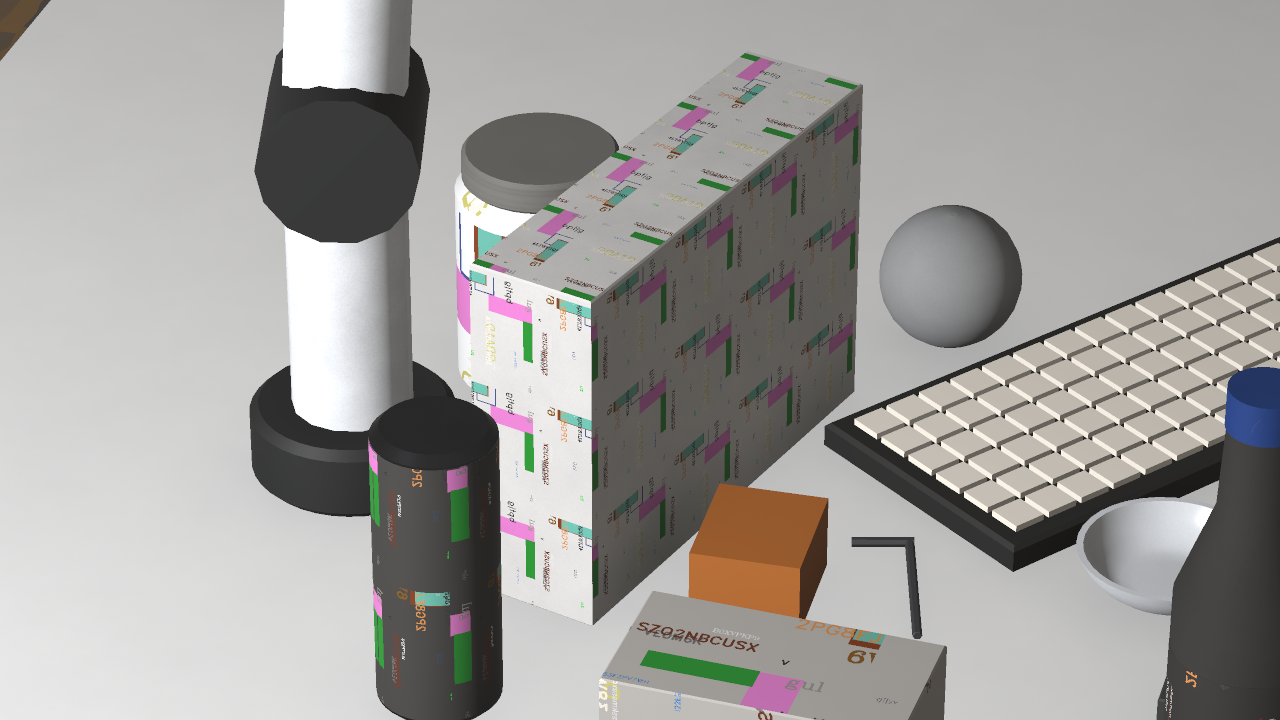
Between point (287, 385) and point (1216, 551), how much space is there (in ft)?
1.699

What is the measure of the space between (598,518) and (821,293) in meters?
0.188

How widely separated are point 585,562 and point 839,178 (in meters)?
0.225

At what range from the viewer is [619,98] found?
2.514 m

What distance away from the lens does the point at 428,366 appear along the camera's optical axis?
228.9cm

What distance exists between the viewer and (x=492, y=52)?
2.557 m

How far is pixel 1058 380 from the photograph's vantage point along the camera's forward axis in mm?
2246

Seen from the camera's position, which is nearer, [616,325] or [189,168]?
[616,325]

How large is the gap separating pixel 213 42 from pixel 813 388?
486mm

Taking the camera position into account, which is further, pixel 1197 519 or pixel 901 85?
pixel 901 85

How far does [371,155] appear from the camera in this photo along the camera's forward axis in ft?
6.851

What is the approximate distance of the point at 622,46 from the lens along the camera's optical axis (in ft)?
8.408

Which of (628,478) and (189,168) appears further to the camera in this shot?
(189,168)

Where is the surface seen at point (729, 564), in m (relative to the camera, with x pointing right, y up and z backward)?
(0.038, -0.087, -2.089)

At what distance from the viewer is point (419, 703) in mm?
2033

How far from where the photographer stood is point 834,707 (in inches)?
75.62

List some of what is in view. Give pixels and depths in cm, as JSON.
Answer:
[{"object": "block", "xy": [760, 550], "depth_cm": 209.3}, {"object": "hex key", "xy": [910, 571], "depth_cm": 213.6}]

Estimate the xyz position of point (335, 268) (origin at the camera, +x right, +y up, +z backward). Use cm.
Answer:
(-13.2, 4.0, -213.1)
